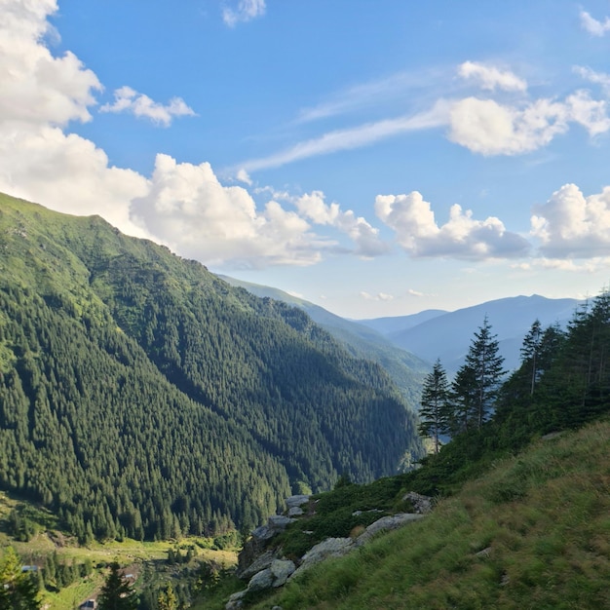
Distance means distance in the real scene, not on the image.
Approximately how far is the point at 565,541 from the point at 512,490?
5896 millimetres

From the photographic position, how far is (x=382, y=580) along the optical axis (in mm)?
12562

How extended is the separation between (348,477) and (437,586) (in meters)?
38.7

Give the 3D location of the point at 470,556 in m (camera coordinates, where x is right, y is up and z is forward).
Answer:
(5.04, -7.69, 11.47)

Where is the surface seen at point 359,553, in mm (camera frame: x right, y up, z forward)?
(2197, -10114, 15258)

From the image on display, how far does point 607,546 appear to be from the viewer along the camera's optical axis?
924 cm

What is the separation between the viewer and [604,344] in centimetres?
3847

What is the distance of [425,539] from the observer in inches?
545

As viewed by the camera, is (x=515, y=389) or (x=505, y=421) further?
(x=515, y=389)

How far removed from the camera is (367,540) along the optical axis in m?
18.0

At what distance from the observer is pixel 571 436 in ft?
77.4

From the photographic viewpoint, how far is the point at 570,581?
8.66 m

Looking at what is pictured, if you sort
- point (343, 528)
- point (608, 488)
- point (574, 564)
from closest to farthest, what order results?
point (574, 564)
point (608, 488)
point (343, 528)

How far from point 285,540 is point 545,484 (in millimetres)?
19665

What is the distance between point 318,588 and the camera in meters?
14.2

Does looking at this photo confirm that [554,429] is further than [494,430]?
No

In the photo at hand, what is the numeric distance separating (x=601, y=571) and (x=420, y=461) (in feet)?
113

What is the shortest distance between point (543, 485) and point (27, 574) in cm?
6951

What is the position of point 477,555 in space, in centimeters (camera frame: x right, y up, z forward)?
(523, -759, 1137)

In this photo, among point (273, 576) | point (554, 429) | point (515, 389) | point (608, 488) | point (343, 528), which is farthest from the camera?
point (515, 389)

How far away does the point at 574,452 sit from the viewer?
17.4 meters

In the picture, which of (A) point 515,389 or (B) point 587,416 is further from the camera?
(A) point 515,389

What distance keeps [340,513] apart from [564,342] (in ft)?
128
